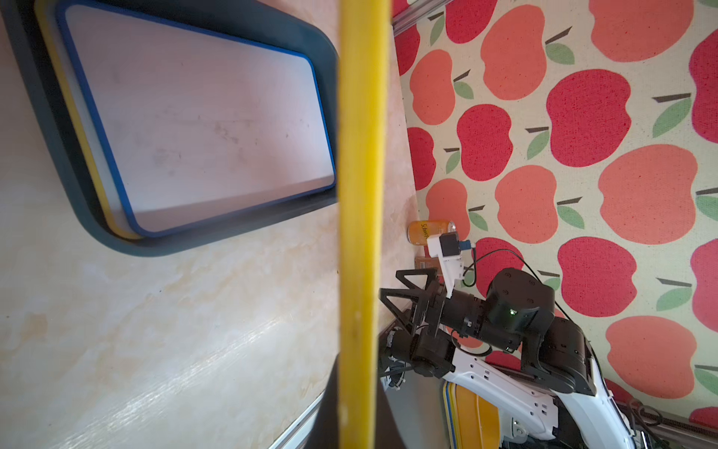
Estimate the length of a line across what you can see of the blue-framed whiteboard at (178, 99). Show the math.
Real size ≈ 29.7 cm
Endpoints: (94, 123), (310, 62)
Size in the image = √((310 - 94)² + (123 - 62)²) = 224 px
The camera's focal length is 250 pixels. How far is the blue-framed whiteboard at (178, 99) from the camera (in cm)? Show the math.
Depth = focal length · real size / size in the image = 250 · 29.7 / 224 = 33.1 cm
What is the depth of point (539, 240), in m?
0.64
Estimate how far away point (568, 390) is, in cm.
31.2
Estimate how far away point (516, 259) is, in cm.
67.8
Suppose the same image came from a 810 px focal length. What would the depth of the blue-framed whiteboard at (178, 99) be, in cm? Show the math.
Depth = focal length · real size / size in the image = 810 · 29.7 / 224 = 107.4 cm
